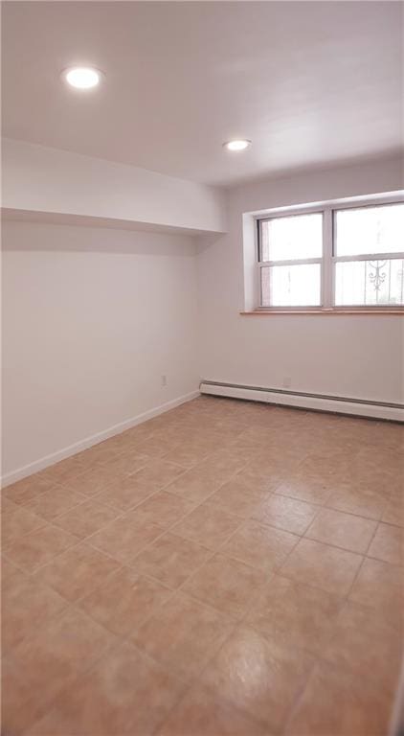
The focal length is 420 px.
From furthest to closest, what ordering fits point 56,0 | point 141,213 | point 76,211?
point 141,213 > point 76,211 > point 56,0

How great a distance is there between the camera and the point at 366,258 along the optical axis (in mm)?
4141

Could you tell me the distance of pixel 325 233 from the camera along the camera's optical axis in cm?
434

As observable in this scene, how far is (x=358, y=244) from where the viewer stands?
420cm

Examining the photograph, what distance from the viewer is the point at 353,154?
3482 millimetres

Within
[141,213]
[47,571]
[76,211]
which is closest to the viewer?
[47,571]

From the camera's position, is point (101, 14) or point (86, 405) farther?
point (86, 405)

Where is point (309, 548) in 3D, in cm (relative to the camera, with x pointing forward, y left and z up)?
(229, -58, -98)

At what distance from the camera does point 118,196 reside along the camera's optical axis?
3322 mm

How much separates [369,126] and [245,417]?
2.75m

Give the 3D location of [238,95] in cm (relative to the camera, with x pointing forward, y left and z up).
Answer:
(221, -19, 142)

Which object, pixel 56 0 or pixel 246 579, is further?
pixel 246 579

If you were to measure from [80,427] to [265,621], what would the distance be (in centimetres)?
239

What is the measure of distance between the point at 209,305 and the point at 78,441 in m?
2.28

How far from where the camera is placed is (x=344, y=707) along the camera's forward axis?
1439mm

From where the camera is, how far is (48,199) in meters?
2.82

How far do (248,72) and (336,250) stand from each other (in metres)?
2.65

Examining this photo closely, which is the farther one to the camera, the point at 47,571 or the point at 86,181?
the point at 86,181

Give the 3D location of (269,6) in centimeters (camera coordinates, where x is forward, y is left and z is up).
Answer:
(150, -24, 129)

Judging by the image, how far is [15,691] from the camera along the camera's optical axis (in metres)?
1.55

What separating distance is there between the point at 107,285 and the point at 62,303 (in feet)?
1.81

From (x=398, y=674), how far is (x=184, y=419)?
10.2 feet

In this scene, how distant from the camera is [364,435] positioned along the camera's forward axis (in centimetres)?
377
